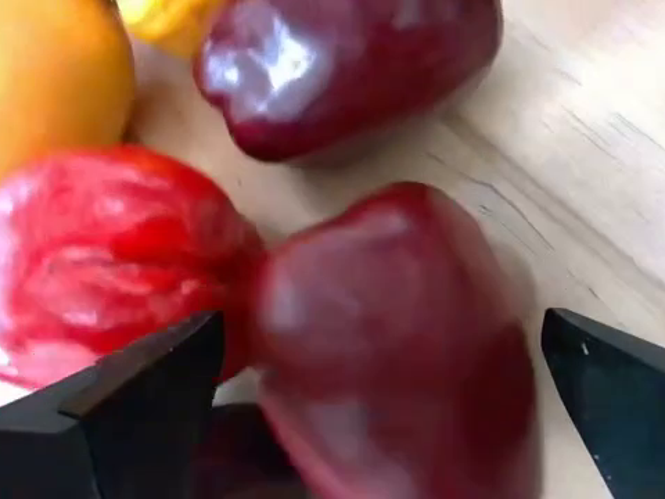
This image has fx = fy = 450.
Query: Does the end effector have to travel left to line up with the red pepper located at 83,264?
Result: yes
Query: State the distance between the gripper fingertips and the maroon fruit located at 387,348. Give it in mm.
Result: 22
